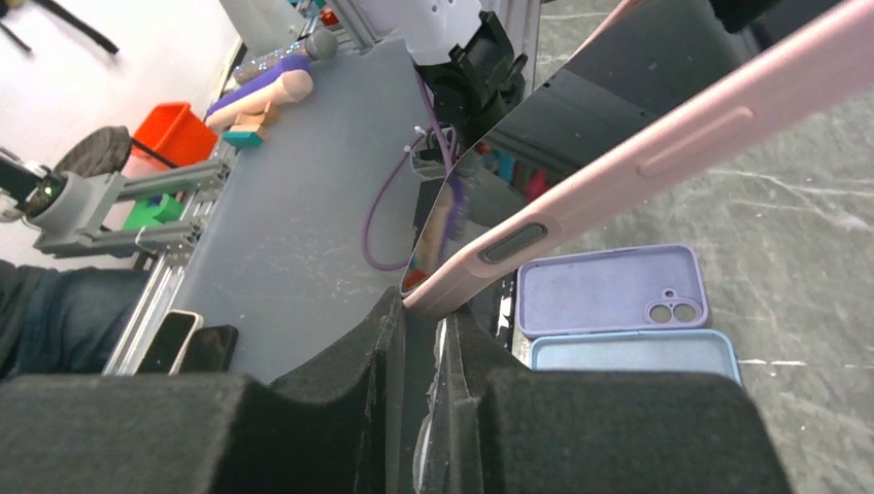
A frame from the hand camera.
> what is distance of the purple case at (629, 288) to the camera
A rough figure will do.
38 centimeters
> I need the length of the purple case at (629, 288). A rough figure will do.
15 centimeters
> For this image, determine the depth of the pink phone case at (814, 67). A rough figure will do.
6 centimeters
